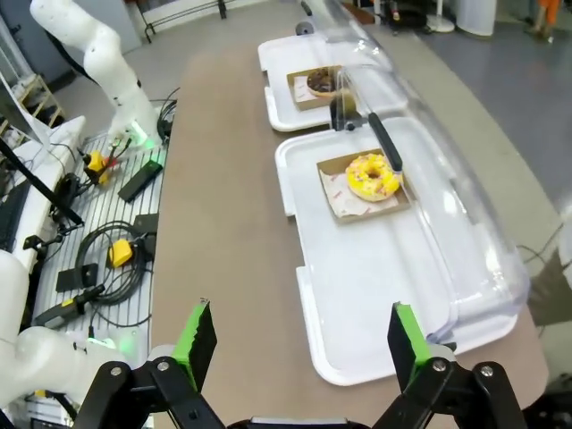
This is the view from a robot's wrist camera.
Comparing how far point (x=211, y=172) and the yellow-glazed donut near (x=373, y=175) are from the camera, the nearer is the yellow-glazed donut near (x=373, y=175).
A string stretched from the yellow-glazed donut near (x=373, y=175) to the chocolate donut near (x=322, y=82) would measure thirty-two centimetres.
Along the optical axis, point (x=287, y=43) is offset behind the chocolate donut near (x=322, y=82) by seventeen centimetres.
